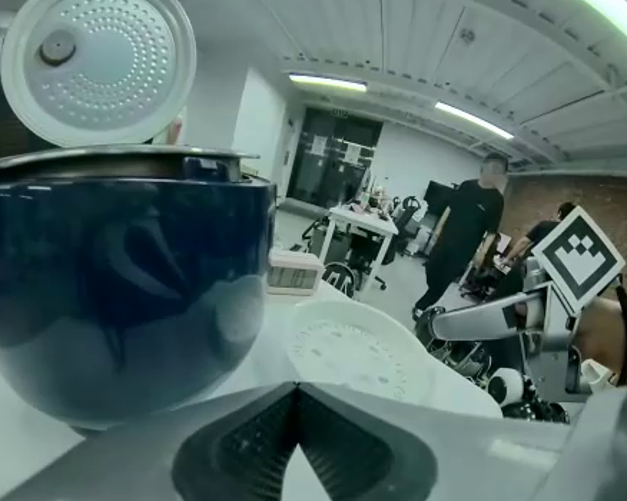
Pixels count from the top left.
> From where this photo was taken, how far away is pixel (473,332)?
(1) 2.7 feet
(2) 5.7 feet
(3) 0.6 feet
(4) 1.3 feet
3
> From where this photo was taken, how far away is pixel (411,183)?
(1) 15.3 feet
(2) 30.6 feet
1
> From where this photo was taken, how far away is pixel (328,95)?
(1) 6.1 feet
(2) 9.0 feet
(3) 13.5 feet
3
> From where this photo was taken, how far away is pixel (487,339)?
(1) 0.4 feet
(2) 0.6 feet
2
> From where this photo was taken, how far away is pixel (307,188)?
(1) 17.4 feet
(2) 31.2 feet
1
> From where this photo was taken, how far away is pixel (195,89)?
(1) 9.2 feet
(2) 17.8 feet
1
